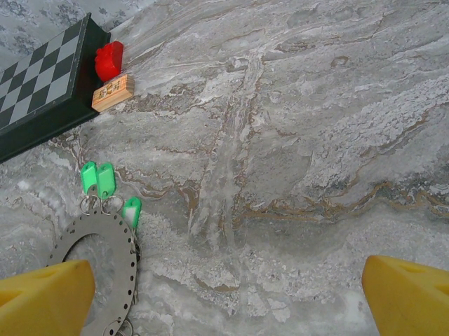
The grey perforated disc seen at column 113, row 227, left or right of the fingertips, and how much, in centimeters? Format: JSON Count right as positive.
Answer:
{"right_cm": -11}
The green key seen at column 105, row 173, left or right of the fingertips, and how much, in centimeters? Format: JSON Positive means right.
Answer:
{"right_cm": -14}
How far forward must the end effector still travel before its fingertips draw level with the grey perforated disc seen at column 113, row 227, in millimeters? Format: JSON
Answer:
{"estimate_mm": 150}
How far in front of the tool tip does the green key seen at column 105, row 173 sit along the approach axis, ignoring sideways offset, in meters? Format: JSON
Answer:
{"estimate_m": 0.21}
